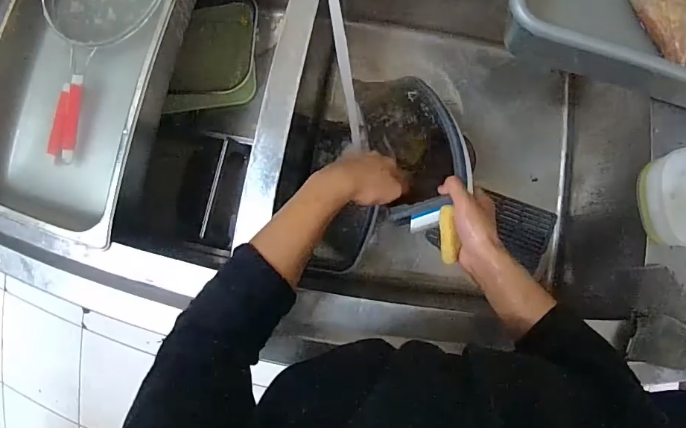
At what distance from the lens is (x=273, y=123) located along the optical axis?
54.7 centimetres

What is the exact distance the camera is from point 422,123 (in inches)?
26.75

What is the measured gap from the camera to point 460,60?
855mm

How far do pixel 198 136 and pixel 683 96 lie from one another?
2.809 feet

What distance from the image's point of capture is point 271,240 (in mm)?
428

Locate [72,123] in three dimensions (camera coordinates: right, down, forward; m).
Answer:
(-0.413, -0.119, 0.597)

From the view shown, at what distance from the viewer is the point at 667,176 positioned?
0.512 meters

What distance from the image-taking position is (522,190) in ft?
2.797

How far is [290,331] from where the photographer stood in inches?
19.83

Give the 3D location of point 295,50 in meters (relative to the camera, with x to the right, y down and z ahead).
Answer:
(-0.062, -0.204, 0.547)

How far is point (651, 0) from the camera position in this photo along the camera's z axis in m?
0.519

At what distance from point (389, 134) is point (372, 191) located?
215mm

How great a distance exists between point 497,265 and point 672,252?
1.012ft

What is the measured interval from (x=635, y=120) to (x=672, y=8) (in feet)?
0.624

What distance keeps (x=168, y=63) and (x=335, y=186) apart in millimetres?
378

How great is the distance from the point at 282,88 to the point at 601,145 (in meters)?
0.554

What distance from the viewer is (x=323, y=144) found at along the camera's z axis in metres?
0.831

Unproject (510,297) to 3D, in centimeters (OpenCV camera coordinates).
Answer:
(17.7, 9.4, 46.4)
